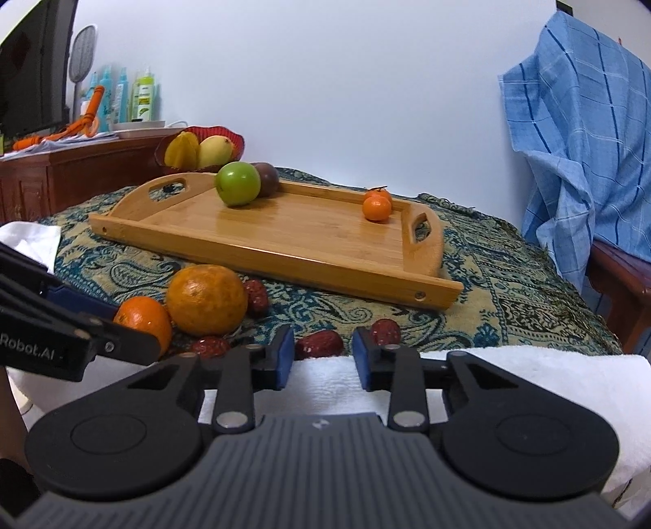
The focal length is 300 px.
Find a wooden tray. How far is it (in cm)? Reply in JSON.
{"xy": [310, 236], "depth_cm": 31.3}
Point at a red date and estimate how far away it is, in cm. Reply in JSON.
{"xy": [322, 344], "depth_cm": 13.9}
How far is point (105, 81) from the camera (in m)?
0.545
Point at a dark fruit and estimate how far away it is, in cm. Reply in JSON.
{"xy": [269, 182], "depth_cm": 41.9}
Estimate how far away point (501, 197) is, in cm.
70.5
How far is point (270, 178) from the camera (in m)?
0.419
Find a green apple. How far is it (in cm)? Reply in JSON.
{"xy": [238, 179], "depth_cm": 35.2}
